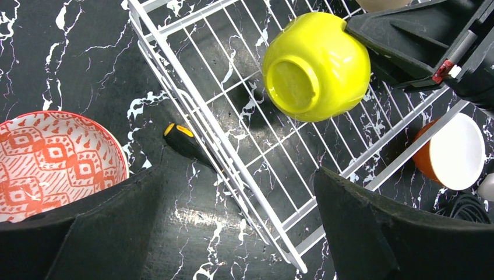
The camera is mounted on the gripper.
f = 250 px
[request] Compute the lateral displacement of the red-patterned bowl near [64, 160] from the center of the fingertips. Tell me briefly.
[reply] Probably 175 mm to the left.
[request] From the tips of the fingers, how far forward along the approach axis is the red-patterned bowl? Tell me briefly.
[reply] 62 mm from the fingertips.
